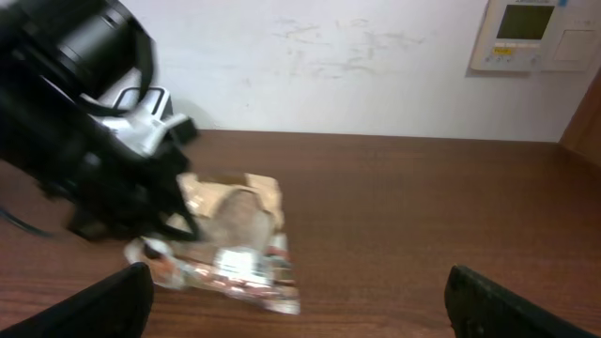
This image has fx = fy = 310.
The estimated depth of the spot at (269, 60) from the camera is 570 mm.
The spot at (504, 27) and the spot at (331, 225) sit about 495 mm from each other.
The distance between the lens and the spot at (46, 286) is 285 mm.
The spot at (577, 323) has a depth from the camera of 271 mm.
